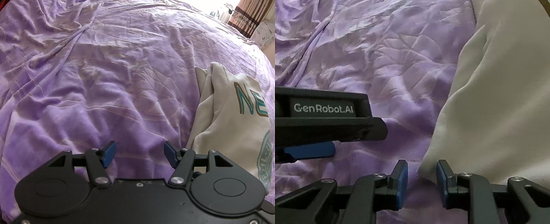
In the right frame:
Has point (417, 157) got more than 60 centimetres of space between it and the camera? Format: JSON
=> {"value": false}
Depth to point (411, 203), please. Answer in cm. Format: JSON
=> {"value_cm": 20.0}
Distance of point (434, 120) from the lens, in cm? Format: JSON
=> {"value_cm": 25.0}
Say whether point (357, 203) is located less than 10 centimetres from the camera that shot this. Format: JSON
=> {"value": true}
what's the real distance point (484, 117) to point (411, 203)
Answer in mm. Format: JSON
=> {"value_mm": 103}
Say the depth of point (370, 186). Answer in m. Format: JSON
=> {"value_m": 0.086}
